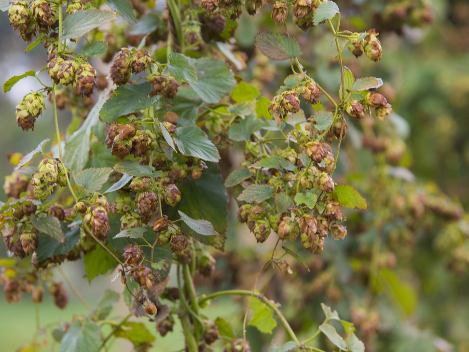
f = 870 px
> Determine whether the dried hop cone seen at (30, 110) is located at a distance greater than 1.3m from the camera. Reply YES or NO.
NO
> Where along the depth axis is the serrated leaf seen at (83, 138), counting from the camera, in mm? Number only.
836
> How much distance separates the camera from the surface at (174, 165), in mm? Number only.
753
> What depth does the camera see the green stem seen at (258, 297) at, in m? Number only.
0.840
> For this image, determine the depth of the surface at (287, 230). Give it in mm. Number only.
718
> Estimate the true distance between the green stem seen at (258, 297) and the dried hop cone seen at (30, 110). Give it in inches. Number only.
11.5
